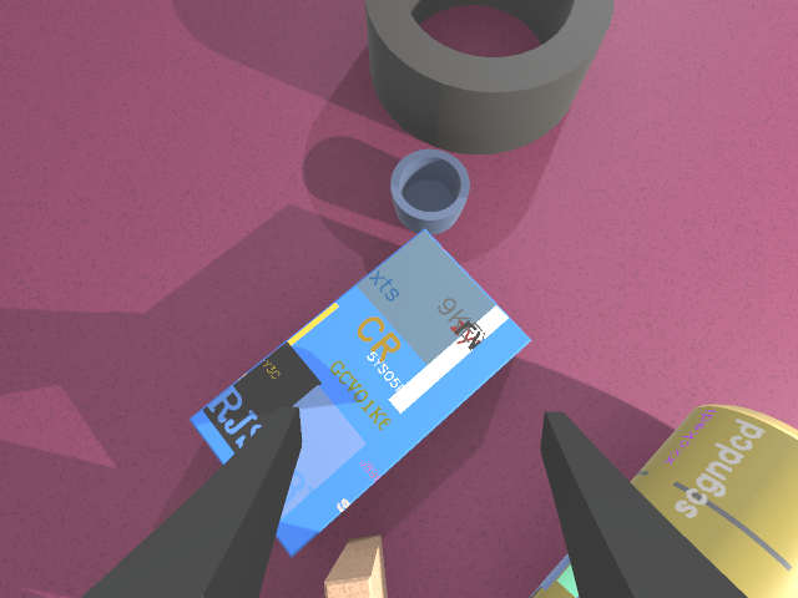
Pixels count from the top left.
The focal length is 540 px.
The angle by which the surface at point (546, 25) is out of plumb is 0 deg.
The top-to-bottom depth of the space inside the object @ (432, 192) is 1.8 cm.
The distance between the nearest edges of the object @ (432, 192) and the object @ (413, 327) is 0.8 cm.
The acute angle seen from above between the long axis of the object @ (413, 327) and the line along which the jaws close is 42 deg.
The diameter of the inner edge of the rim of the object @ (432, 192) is 2.8 cm.
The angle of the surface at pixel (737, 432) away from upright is 37 deg.
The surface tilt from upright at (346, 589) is 89 deg.
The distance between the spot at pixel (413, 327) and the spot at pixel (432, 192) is 7.9 cm.
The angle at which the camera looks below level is 74 deg.
